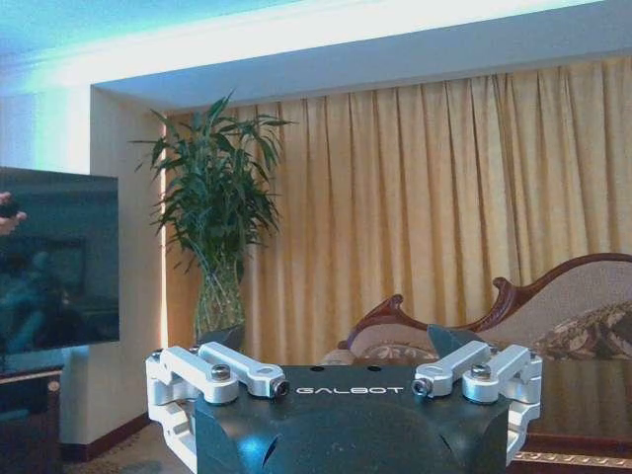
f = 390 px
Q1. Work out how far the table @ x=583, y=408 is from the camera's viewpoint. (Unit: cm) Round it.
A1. 64 cm

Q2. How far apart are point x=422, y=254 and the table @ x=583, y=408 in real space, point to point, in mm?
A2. 2066 mm

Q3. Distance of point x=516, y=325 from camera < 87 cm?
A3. No

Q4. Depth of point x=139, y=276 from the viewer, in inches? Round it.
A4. 110 in

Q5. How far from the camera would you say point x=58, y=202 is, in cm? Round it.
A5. 207 cm

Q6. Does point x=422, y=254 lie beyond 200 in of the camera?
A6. No

